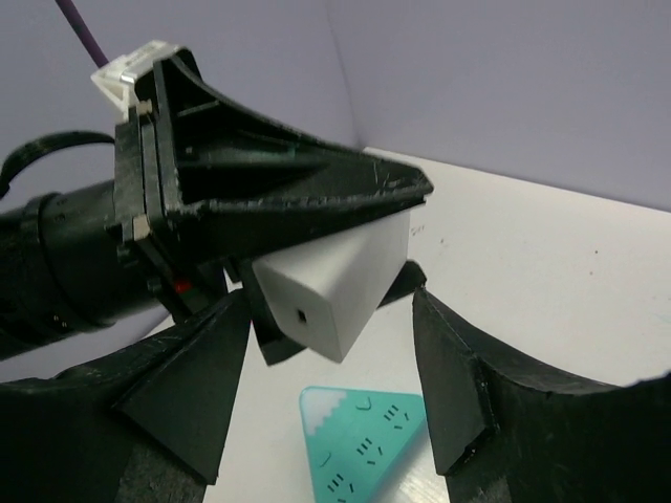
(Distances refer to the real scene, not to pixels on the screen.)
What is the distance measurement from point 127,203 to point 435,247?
1.716 feet

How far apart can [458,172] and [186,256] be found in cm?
66.9

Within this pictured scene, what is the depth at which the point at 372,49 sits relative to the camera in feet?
2.251

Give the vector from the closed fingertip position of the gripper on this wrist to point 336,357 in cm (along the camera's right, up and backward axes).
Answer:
(0.2, -2.2, -0.6)

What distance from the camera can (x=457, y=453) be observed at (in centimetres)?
9.1

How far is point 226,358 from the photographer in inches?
4.88

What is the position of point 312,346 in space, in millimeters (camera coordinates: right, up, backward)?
(-12, -37, -159)

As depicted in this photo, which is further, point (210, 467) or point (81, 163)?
point (81, 163)

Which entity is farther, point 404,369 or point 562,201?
point 562,201

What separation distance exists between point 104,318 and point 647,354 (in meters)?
0.491

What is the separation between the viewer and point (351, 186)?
0.137 metres

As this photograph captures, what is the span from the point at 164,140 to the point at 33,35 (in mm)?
455

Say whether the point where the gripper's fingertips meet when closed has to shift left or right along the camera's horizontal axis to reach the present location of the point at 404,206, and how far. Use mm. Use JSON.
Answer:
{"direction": "right", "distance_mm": 25}

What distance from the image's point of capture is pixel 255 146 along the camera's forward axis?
0.153 m

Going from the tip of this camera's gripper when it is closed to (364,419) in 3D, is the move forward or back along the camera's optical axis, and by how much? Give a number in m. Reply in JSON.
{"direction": "forward", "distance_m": 0.264}

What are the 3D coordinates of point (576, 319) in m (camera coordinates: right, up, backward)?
(0.267, -0.080, -0.470)

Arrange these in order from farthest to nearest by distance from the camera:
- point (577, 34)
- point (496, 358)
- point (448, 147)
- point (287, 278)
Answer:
1. point (448, 147)
2. point (577, 34)
3. point (287, 278)
4. point (496, 358)

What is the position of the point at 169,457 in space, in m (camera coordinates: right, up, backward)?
(-0.036, -0.043, -0.084)

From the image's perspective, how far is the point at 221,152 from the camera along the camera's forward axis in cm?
15.0

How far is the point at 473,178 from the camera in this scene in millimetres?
704

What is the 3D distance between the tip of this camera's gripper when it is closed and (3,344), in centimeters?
12.3

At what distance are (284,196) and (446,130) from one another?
0.618 meters

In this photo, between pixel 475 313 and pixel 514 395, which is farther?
pixel 475 313

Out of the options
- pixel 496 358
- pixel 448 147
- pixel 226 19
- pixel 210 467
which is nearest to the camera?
pixel 496 358

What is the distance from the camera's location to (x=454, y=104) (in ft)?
2.129

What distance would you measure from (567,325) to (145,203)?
476mm

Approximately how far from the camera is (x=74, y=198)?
0.514 feet
